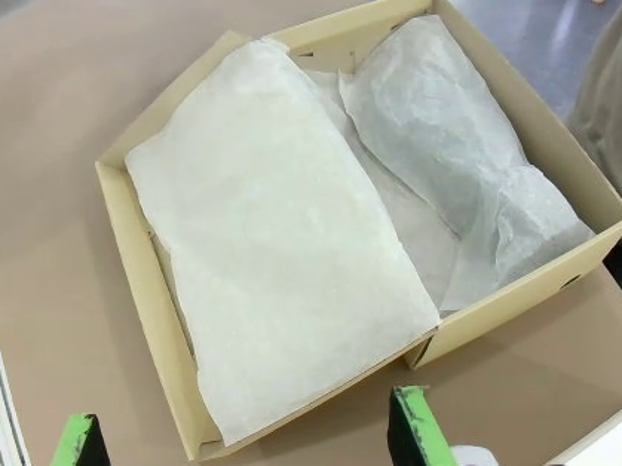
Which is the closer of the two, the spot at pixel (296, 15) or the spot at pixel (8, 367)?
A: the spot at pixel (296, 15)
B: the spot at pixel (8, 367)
B: the spot at pixel (8, 367)
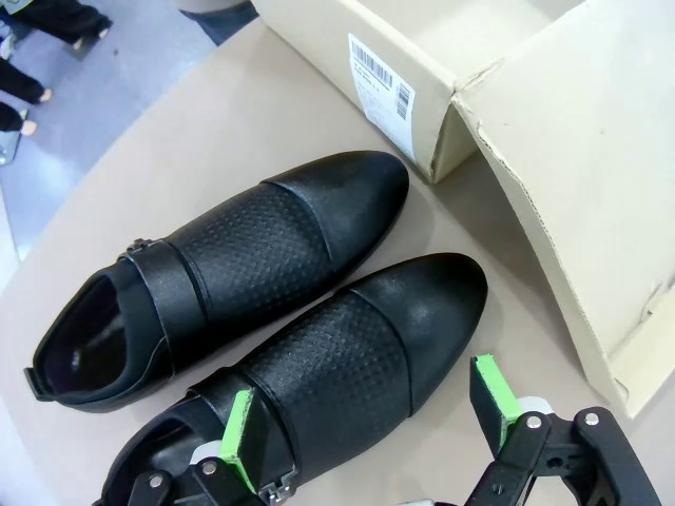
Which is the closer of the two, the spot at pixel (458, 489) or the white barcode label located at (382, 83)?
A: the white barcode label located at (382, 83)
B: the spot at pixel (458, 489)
A: the white barcode label located at (382, 83)
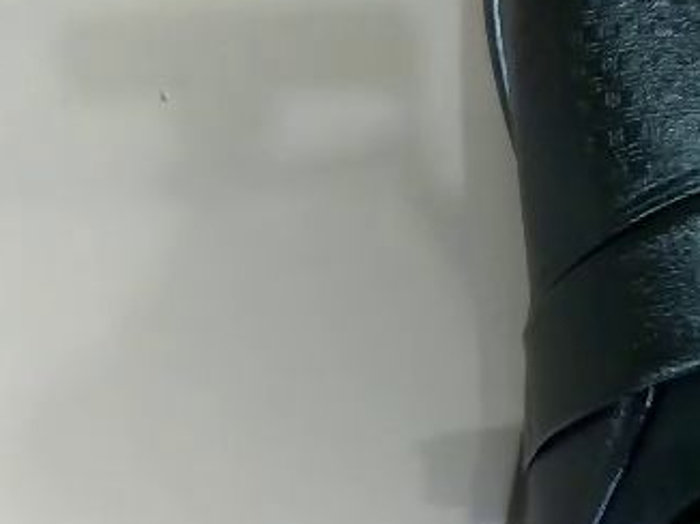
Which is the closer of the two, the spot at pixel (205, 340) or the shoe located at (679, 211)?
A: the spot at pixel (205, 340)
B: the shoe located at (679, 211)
B: the shoe located at (679, 211)
